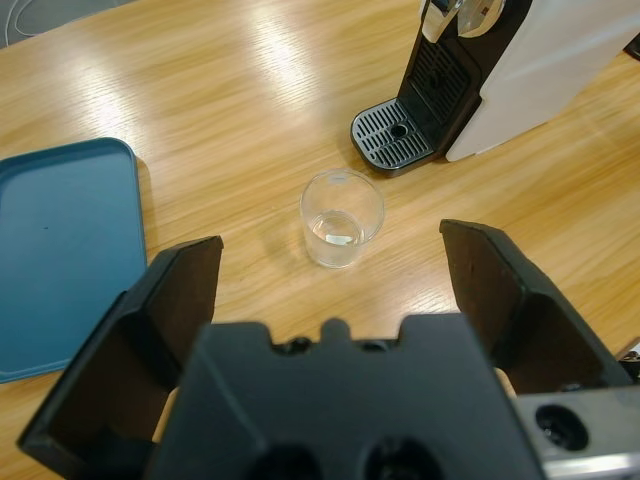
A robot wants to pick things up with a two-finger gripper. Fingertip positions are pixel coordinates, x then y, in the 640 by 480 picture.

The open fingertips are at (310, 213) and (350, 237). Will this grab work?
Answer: No

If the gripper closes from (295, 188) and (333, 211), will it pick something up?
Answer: Yes

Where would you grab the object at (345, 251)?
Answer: [[297, 227], [385, 195]]

